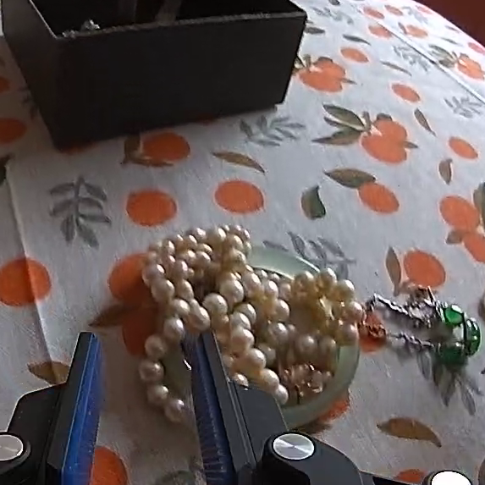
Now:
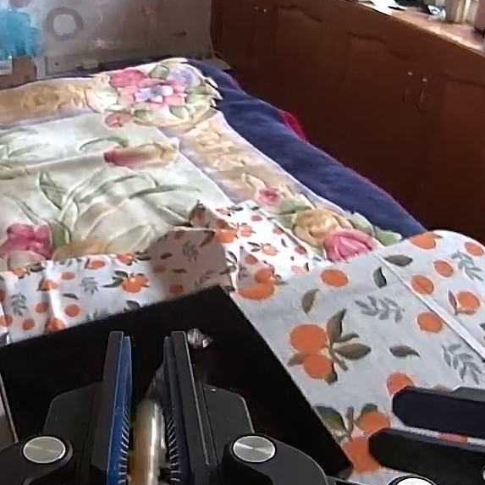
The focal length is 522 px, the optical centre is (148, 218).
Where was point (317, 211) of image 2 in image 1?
hidden
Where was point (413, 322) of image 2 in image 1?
[364, 28]
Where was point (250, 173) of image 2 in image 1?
hidden
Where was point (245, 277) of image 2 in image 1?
hidden
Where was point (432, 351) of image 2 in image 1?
[382, 46]
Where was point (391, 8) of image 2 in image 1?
out of view
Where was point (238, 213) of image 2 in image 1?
hidden
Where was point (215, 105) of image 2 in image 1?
out of view
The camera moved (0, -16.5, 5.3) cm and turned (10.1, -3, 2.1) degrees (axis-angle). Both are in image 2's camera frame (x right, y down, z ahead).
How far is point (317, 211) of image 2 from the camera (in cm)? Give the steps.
In image 1: hidden, so can't triangulate
Depth: about 91.6 cm
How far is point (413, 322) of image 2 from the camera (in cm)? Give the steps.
In image 1: (364, 28)
Lens distortion: too large to triangulate
Depth: about 32.9 cm
